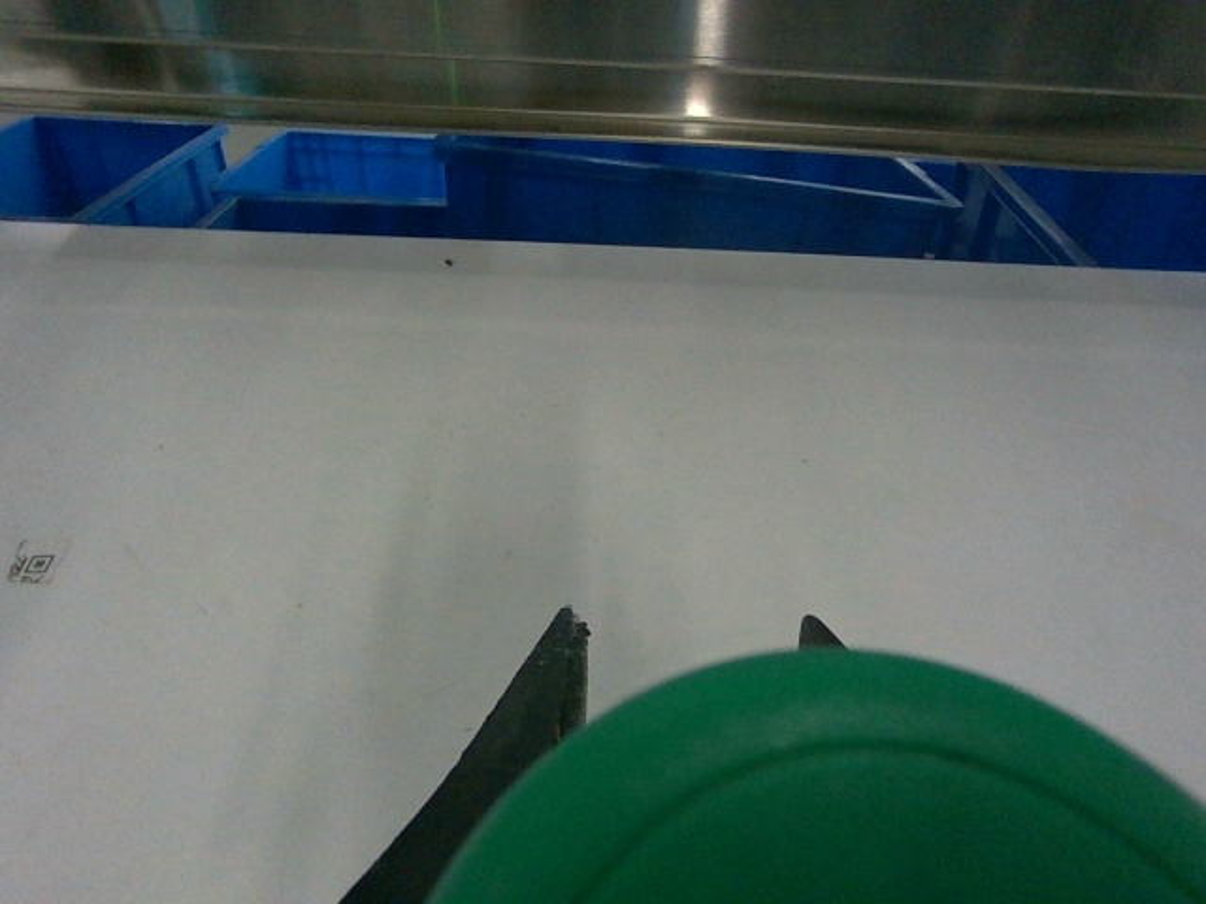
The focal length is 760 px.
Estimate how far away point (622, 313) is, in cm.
39.8
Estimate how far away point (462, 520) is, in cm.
30.2
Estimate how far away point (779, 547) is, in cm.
30.0
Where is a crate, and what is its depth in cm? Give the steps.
Position in the image: (524, 189)
Edges: (447, 186), (959, 208)
Apparent size = √((959 - 447)² + (208 - 186)²) = 512 px
True size ≈ 47.9 cm
Depth = focal length × true size / apparent size = 760 × 47.9 / 512 = 71.1 cm
